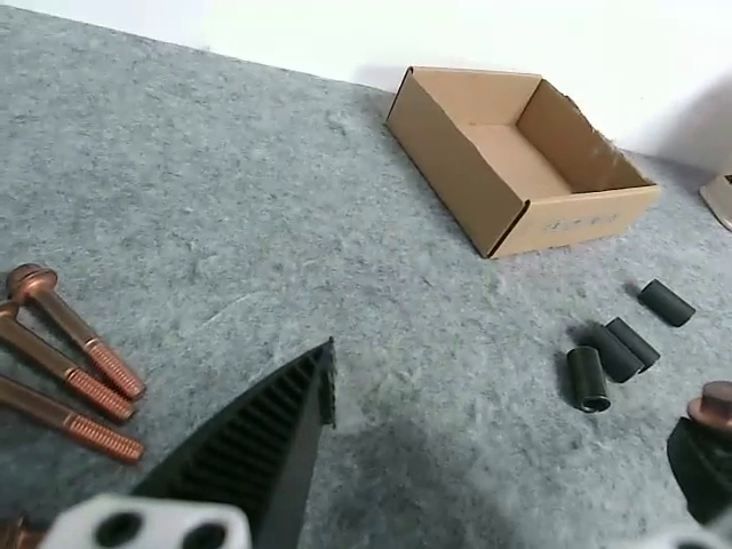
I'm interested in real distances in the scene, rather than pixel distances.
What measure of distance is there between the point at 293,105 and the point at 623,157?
0.882 feet

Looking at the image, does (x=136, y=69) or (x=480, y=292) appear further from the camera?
(x=136, y=69)

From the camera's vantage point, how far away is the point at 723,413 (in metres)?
0.151

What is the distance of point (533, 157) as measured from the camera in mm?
471

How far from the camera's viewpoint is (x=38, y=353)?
20.6 cm

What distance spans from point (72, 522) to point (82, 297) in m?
0.192

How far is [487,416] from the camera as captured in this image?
10.56 inches

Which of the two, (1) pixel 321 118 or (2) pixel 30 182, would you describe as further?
(1) pixel 321 118

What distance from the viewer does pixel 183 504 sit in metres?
0.076

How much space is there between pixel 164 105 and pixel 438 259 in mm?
211

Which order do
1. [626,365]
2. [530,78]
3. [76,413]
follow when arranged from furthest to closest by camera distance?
[530,78] > [626,365] > [76,413]

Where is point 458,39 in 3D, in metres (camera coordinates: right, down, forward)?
(0.078, -0.199, 0.442)

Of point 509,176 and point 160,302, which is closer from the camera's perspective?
point 160,302

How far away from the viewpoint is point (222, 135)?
0.349 m

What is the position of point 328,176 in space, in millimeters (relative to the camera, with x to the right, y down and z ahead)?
(-26, -67, 359)

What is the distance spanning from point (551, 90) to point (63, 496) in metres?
0.453

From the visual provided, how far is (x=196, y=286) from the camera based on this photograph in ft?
0.860

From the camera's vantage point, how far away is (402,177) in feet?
1.269

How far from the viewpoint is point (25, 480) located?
7.24 inches

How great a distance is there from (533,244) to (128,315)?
0.264 m

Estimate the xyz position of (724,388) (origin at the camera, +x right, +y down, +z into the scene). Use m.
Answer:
(0.108, 0.035, 0.156)

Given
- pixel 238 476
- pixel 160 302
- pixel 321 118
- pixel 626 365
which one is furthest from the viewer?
pixel 321 118

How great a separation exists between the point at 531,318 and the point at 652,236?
0.199 meters
